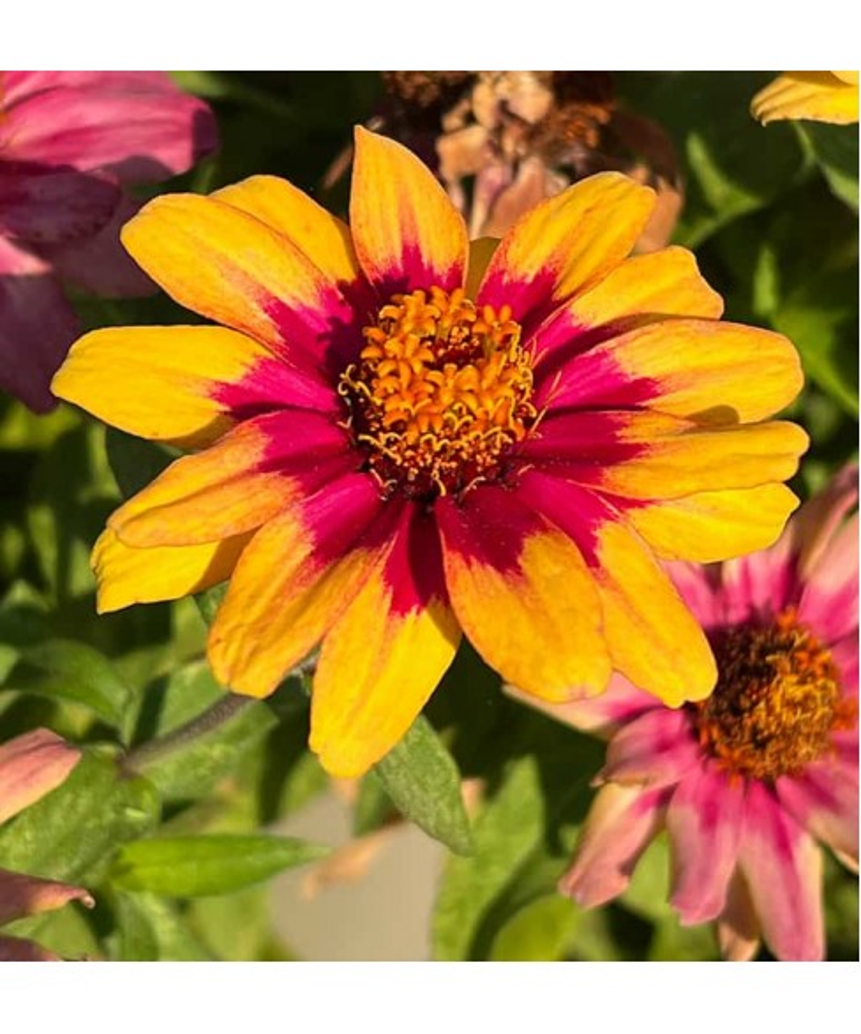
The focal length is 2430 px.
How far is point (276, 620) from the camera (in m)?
0.19
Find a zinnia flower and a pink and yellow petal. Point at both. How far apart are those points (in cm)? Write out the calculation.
Zinnia flower: pixel (436, 442), depth ~ 20.0 cm
Pink and yellow petal: pixel (662, 452), depth ~ 19.5 cm
Offset in the image plane ~ 1.8 cm
Depth offset = 20.0 - 19.5 = 0.5 cm
Straight-line distance = sqrt(offset in the image plane**2 + depth offset**2) = sqrt(1.8**2 + 0.5**2) = 1.9 cm
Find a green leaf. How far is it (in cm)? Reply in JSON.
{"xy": [207, 863], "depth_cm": 24.0}
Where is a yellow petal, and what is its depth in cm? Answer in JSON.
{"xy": [293, 588], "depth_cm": 19.1}
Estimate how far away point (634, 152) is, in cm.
26.2
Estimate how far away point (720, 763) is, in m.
0.24
